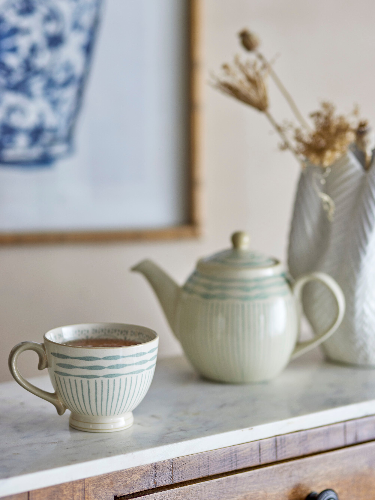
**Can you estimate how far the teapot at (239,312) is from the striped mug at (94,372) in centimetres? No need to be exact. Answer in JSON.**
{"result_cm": 18}

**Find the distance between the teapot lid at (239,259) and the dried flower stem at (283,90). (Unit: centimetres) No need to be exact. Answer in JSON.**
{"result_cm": 22}

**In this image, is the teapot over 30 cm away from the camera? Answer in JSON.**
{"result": true}

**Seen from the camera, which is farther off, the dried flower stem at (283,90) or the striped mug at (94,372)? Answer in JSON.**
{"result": "dried flower stem"}

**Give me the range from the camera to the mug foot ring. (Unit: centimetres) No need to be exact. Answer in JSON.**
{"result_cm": 73}

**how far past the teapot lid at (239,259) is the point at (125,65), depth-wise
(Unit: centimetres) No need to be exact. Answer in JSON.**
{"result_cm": 31}

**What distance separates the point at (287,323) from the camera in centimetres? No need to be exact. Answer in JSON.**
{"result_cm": 83}

